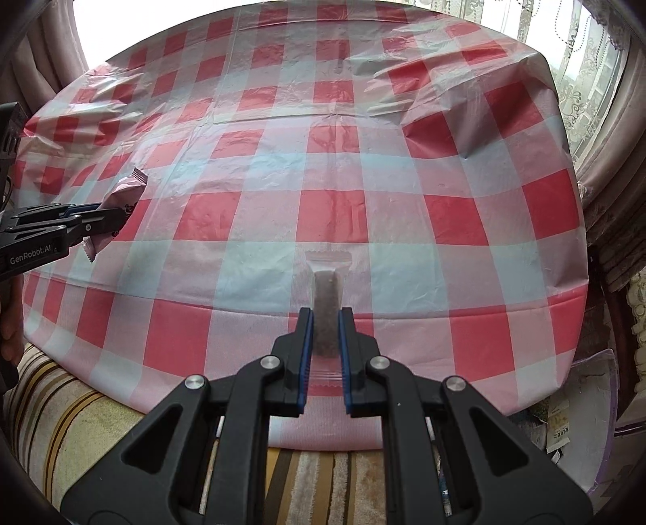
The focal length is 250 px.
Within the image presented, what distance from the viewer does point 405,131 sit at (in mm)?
262

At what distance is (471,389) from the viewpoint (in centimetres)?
6.1

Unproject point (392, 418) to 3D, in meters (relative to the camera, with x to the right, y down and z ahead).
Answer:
(0.018, 0.046, 0.056)

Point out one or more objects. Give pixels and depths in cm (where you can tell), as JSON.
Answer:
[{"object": "striped cushion", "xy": [81, 411]}, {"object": "clear-wrapped brown snack bar", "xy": [326, 306]}, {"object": "round table", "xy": [403, 201], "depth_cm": 21.0}]

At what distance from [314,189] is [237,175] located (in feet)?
0.27

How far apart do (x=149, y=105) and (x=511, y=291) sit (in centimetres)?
61.7

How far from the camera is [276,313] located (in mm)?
161

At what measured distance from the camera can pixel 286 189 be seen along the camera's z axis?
0.715ft

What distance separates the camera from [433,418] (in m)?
0.06

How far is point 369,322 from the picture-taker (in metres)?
0.16

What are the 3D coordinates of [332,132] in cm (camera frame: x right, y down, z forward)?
(0.6, -13.6, 26.3)

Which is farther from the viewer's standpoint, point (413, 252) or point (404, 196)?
point (404, 196)

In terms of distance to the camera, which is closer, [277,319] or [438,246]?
[277,319]

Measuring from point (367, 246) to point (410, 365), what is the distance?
0.303 feet

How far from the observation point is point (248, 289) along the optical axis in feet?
0.56

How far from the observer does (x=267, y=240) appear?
190 mm

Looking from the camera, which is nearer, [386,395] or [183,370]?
[386,395]

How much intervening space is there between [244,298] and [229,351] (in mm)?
40
